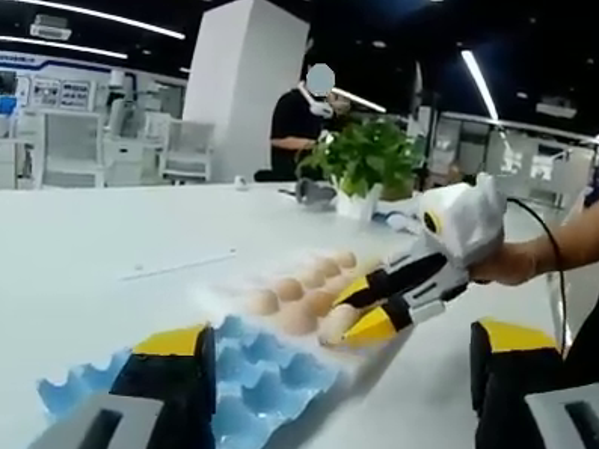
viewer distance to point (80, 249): 0.474 meters
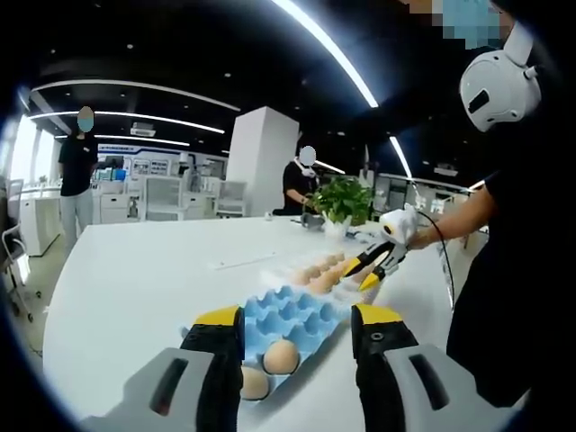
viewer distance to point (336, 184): 1.013 meters
